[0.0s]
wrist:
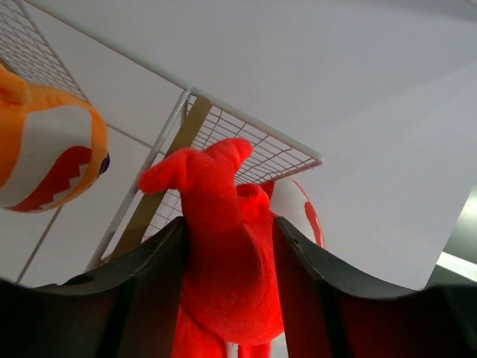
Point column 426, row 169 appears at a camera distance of 23.0 inches.
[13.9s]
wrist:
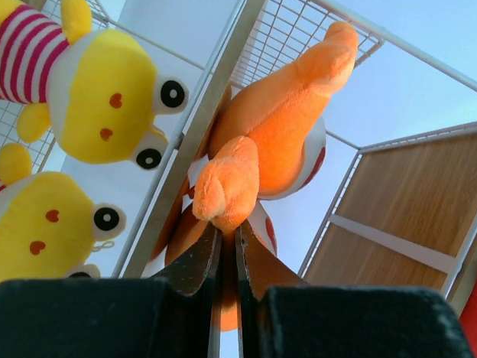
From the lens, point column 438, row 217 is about 7.7 inches away.
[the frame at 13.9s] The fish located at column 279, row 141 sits 6.2 inches from the camera.
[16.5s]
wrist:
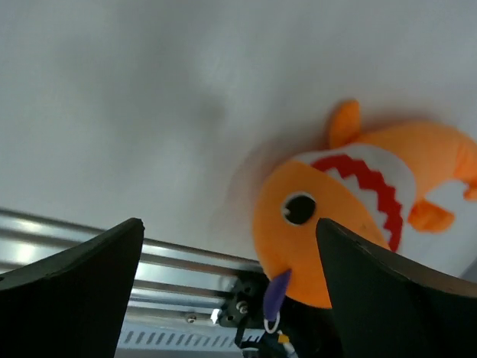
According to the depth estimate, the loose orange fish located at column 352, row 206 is 8.0 inches from the camera.
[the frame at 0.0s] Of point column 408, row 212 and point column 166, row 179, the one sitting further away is point column 408, row 212.
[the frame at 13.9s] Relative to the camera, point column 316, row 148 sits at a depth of 9.9 inches.
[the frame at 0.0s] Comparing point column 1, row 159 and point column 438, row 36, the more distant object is point column 438, row 36.
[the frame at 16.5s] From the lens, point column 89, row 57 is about 7.1 inches away.
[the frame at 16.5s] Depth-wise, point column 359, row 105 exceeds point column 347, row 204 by 1.7 inches.
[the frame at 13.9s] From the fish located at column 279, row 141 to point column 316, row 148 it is 4.0 inches.
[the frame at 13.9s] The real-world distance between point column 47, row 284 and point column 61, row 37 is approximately 11.8 inches.
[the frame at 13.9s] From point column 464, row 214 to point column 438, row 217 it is 0.8 inches.
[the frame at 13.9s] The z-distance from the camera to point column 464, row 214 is 7.0 inches.
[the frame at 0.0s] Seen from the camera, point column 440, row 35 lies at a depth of 22.9 inches.
